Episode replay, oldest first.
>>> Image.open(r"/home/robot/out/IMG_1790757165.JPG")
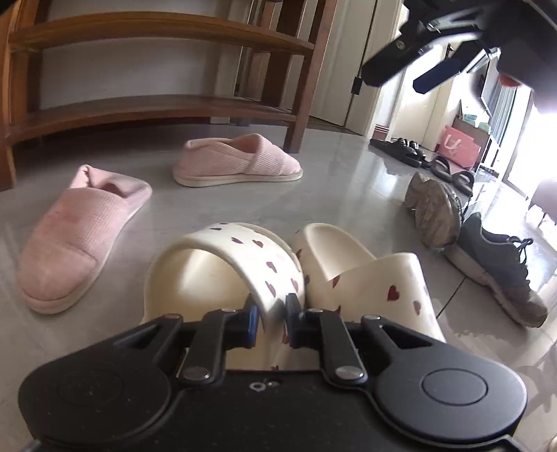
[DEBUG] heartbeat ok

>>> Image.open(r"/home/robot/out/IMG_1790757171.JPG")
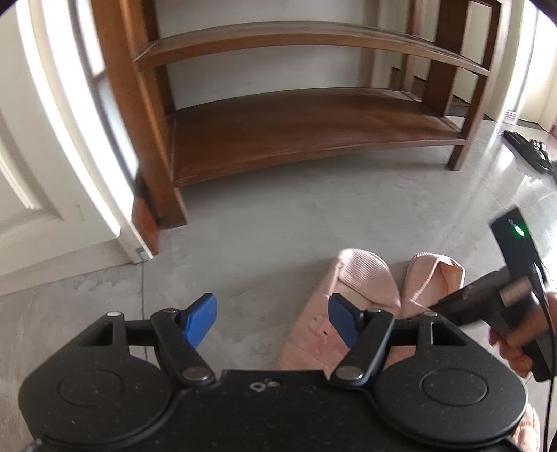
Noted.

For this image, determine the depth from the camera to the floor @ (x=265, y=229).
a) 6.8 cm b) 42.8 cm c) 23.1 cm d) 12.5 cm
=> b)
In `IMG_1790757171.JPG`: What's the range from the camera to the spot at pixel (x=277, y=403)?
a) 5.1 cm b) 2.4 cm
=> a)
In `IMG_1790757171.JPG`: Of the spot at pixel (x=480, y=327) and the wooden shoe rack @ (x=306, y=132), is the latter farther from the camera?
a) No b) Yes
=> b)
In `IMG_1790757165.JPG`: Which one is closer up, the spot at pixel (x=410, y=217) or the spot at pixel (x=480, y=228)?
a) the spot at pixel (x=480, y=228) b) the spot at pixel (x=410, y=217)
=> a)
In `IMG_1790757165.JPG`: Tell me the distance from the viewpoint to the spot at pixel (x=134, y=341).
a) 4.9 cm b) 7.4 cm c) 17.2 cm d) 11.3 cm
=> b)
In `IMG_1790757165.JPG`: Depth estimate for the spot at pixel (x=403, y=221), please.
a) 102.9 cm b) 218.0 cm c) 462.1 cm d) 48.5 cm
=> d)
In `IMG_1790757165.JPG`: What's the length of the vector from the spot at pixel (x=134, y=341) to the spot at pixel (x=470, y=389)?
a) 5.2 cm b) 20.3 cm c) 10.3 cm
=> c)
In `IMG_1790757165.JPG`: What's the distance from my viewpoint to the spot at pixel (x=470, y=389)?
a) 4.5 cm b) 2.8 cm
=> a)
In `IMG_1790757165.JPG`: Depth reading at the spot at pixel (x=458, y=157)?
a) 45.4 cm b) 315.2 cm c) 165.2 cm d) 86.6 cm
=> c)
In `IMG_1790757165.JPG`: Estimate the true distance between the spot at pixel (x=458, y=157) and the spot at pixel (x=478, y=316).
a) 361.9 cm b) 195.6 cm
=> b)
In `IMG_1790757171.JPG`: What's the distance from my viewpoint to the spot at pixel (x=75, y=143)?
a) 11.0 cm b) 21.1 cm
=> b)
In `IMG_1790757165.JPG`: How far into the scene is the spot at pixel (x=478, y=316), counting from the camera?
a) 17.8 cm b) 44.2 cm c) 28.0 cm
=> c)
